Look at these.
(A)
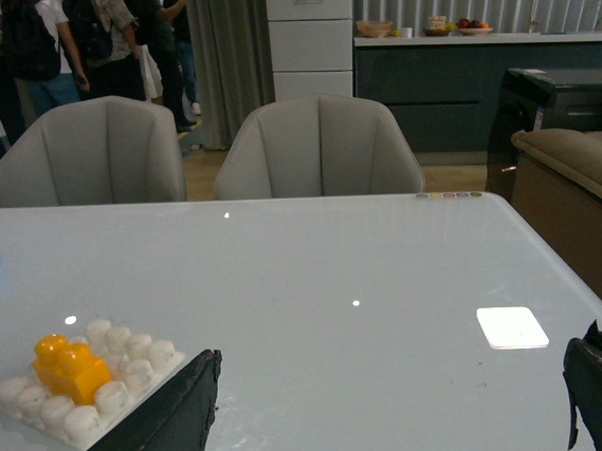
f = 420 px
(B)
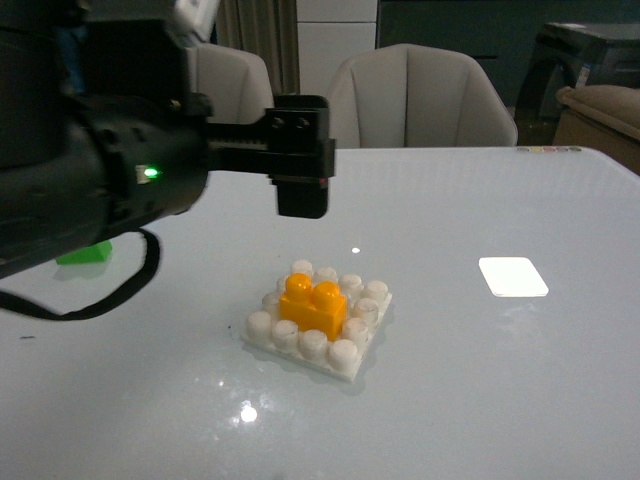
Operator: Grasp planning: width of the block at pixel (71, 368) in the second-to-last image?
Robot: Maybe 7.0 cm.
